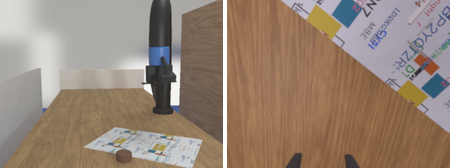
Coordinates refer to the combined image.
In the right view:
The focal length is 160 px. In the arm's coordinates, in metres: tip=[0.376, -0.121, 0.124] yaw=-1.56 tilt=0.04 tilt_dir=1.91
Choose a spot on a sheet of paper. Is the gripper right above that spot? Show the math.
Sheet of paper: pixel (410, 10)
Where the gripper would land: (328, 94)
Offset right in the image ≈ 0.074 m
Offset up in the image ≈ 0.088 m
Image right, in the arm's axes = (cos(yaw), sin(yaw)) = (cos(-1.56), sin(-1.56)) = (0.011, -1.000)
Image up, in the arm's axes = (-sin(yaw), cos(yaw)) = (1.000, 0.011)
Move = offset right × image right + offset up × image up = 0.074 × (0.011, -1.000) + 0.088 × (1.000, 0.011) = (0.089, -0.073) m
New position = tip + move = (0.376, -0.121) + (0.089, -0.073) = (0.465, -0.194) m
Length of the move = √(0.089² + (-0.073)²) = 0.115 m
Lined up (within 0.02 m)? 0.115 ≥ 0.02, so no
